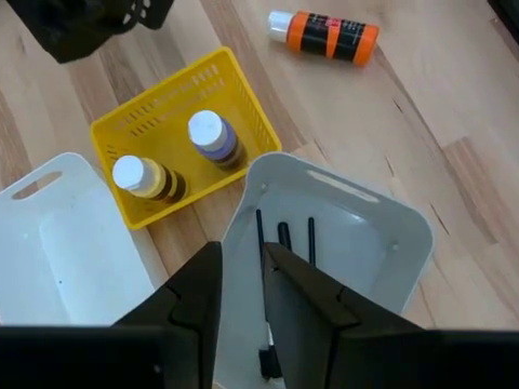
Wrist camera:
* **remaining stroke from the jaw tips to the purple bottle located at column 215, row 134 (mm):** 162
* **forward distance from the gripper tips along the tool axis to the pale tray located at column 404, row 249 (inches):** 5.8
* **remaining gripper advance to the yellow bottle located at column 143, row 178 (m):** 0.164
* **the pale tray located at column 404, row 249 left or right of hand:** right
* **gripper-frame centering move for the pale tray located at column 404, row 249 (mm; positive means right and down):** (143, 80)
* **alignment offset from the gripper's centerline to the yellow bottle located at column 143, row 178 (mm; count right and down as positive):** (-62, 27)
